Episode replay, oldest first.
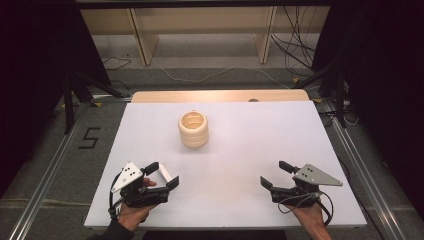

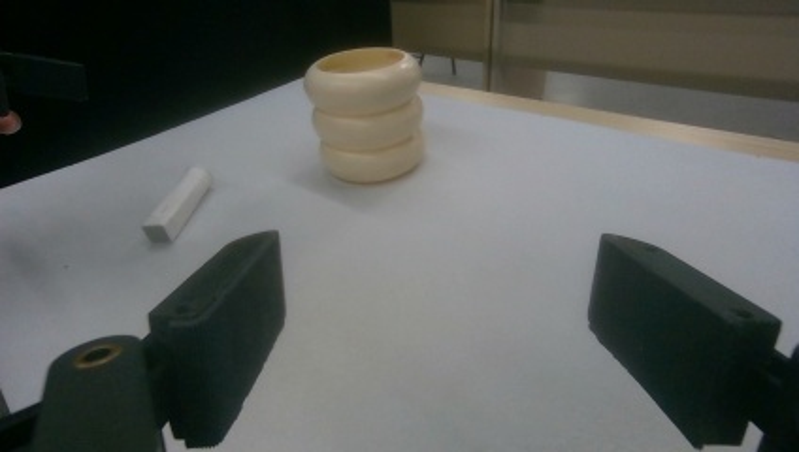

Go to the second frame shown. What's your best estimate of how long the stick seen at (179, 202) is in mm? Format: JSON {"value_mm": 82}
